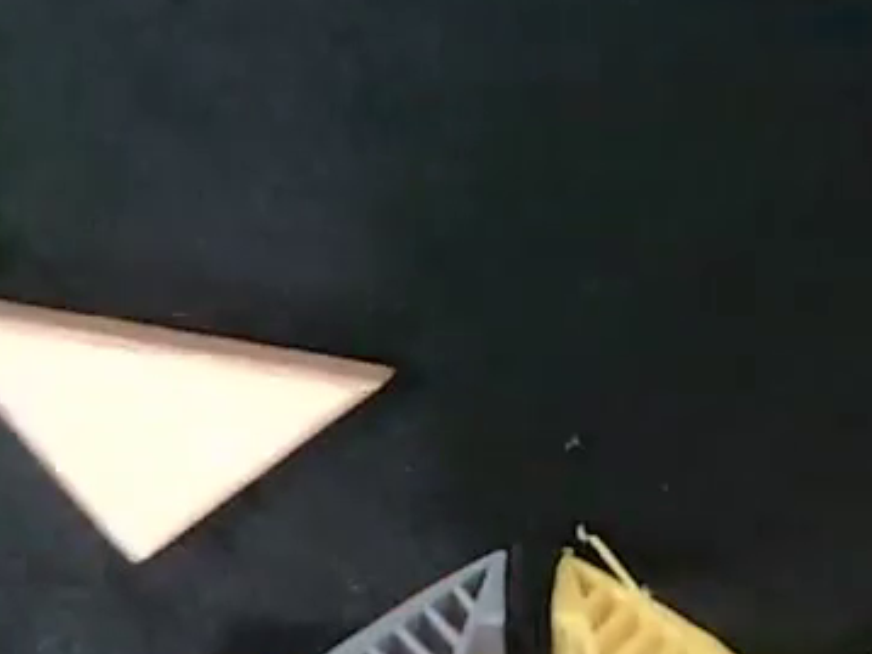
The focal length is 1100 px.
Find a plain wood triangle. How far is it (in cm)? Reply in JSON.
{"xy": [154, 421], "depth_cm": 11.2}
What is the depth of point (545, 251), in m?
0.111
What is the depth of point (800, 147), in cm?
10.6
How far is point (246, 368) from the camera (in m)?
0.110
